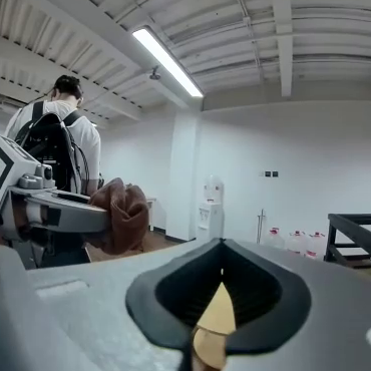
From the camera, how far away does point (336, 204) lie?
4.068 ft

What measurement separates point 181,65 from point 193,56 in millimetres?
464

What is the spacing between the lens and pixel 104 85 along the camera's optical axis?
2341 millimetres

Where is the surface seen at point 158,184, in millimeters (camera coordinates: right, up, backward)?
(-494, 25, -2870)

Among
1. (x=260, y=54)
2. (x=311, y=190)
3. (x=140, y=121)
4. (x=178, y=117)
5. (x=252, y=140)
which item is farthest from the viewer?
(x=140, y=121)

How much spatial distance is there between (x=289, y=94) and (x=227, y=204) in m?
1.76

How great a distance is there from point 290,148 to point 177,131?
1.78 meters

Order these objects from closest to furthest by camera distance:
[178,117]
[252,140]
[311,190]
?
[311,190]
[252,140]
[178,117]

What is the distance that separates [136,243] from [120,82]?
112.12 inches

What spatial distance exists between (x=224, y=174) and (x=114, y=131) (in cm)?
324.6

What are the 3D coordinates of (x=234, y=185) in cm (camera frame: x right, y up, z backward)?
(67.9, -0.1, -205.6)

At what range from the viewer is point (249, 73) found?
1.52m

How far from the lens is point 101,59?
5.466 feet

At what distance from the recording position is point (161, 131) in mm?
2865

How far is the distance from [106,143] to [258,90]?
3.95 m

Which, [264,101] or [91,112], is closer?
[264,101]

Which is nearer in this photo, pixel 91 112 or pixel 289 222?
pixel 289 222

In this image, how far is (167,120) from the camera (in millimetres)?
2765

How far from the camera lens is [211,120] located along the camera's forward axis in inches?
87.41

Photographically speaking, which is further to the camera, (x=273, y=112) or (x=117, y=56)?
(x=273, y=112)

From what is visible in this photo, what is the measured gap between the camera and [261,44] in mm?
1034

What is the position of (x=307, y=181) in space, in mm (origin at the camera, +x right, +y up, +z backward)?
(1471, 18, -1471)

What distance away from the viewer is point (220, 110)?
2.14 m
